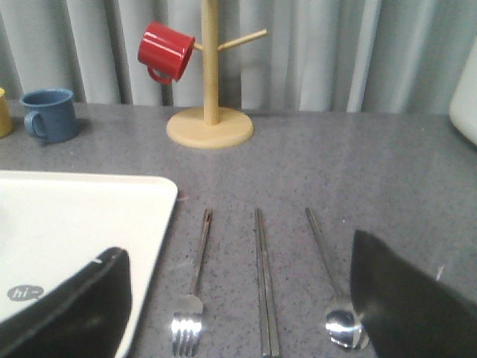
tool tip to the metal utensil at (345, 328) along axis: 15 centimetres
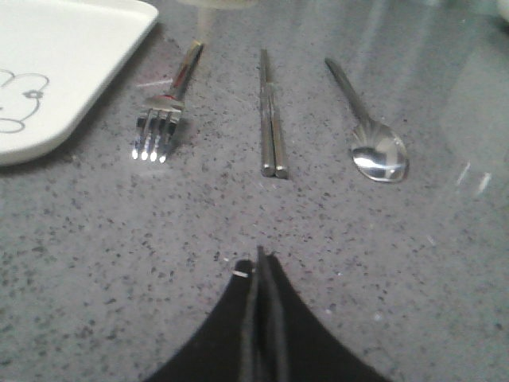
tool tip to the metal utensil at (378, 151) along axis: 14 centimetres
